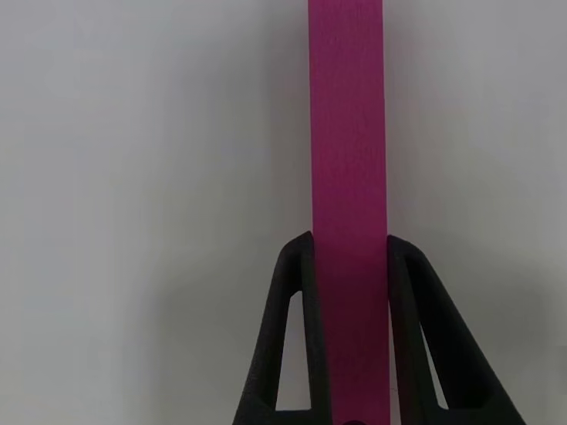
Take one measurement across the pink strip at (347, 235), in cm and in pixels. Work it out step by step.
Actual span: about 1.7 cm
Edges: (312, 236), (386, 235)
Apparent span = sqrt((386 - 312)^2 + (236 - 235)^2) = 74 px
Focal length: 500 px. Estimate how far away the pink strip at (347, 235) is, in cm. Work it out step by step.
Distance = focal length * actual span / apparent span = 500 * 1.7 / 74 = 11.5 cm
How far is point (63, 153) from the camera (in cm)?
13.9
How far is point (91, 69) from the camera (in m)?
0.140
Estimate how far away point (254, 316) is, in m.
0.132
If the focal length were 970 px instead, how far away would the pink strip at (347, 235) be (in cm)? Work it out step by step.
Distance = focal length * actual span / apparent span = 970 * 1.7 / 74 = 22.3 cm
